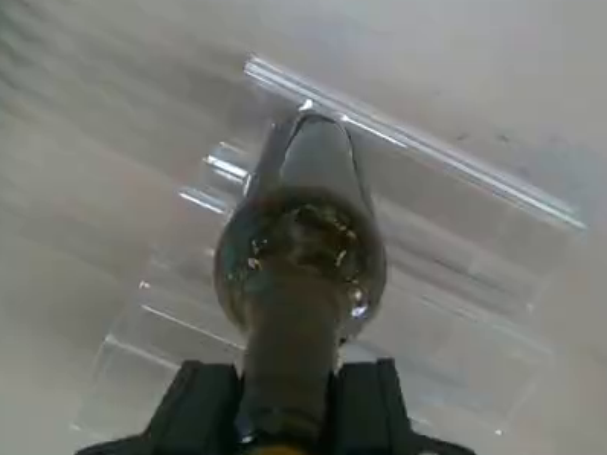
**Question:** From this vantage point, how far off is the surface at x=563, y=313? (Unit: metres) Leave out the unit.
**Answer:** 0.506

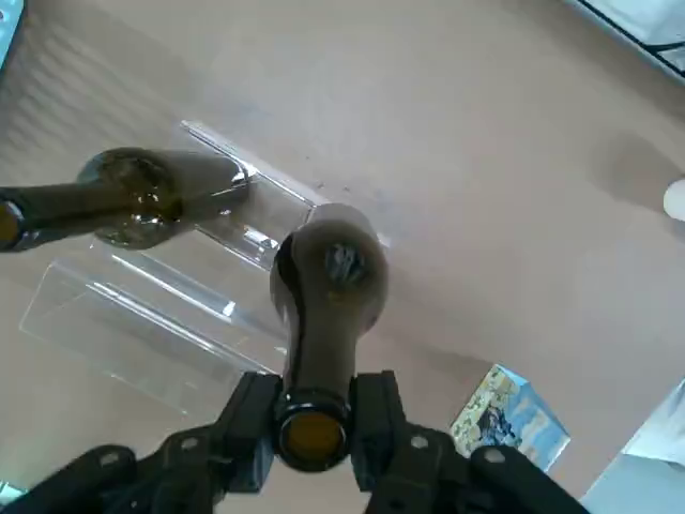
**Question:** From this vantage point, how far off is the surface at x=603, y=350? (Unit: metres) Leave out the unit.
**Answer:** 0.577

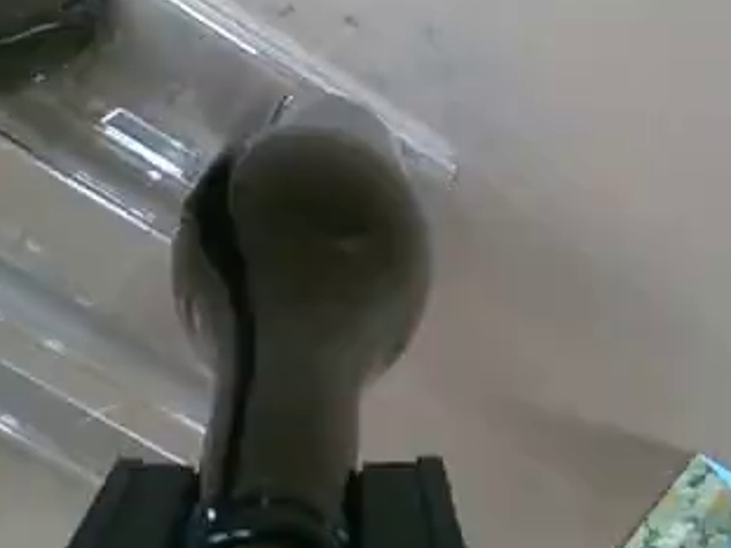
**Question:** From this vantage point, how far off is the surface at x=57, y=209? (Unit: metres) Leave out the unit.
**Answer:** 0.480

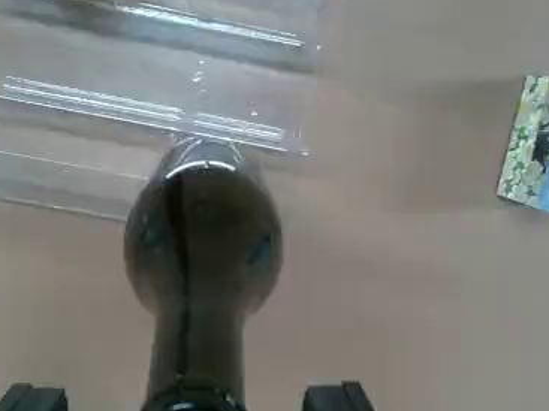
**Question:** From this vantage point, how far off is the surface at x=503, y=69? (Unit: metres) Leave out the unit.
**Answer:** 0.580

